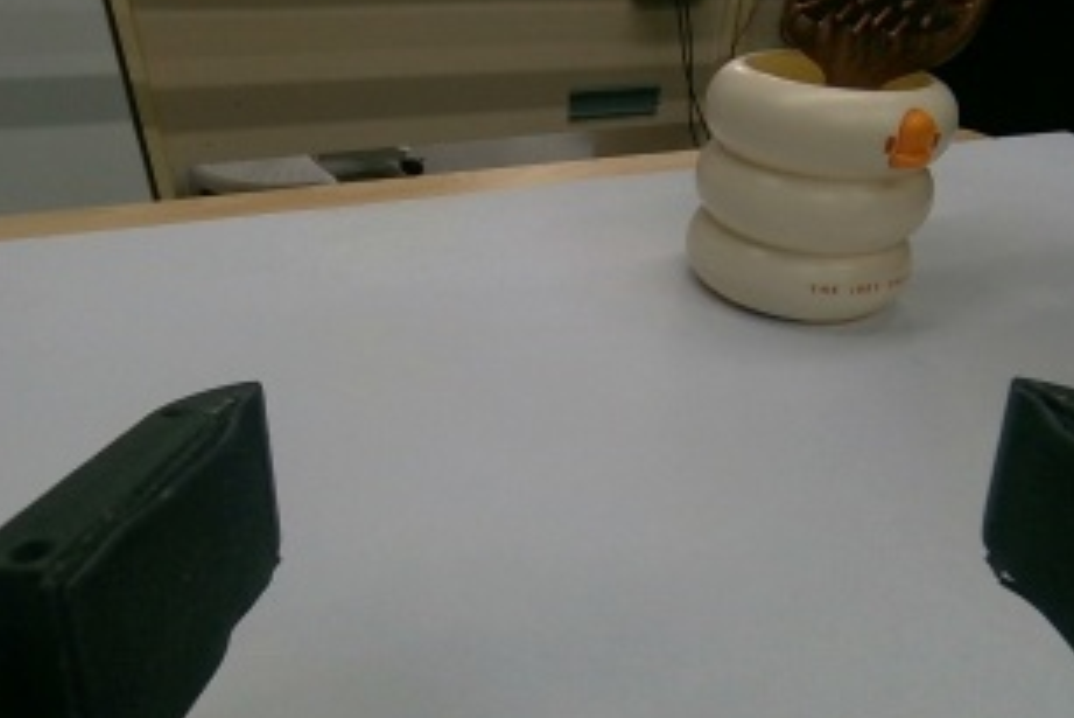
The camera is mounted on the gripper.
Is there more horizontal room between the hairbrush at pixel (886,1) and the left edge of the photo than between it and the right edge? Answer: yes
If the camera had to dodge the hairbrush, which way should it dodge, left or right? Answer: left
